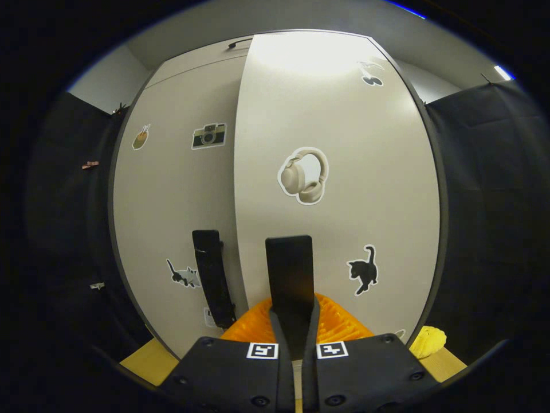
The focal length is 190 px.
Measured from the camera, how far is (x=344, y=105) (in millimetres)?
166

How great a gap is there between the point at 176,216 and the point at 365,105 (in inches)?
11.14

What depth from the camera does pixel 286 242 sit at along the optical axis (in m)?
0.117

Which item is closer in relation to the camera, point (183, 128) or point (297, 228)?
point (297, 228)

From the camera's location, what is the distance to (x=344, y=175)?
0.162 meters

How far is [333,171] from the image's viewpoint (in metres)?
0.160

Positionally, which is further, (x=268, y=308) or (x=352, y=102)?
(x=352, y=102)

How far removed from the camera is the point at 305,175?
15.5 cm

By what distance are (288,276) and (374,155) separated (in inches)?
6.27

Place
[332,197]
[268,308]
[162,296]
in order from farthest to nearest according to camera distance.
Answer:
[162,296], [332,197], [268,308]

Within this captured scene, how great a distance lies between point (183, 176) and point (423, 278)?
35.4 centimetres

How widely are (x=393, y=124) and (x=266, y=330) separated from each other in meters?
0.266

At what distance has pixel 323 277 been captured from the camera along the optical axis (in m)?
0.154

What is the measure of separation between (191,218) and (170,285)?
115mm

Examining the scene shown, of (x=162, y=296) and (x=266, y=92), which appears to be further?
(x=162, y=296)

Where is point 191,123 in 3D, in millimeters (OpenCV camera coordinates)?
(-121, -133, 218)

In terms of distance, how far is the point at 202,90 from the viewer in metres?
0.221

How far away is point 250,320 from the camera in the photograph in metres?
0.098

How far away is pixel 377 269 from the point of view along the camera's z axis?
0.533ft

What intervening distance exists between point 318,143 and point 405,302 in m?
0.247

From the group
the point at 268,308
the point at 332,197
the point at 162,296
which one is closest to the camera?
the point at 268,308

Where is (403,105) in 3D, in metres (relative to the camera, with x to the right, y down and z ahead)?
(0.176, -0.168, 0.178)

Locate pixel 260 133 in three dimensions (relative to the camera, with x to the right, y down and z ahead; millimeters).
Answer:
(-14, -72, 150)
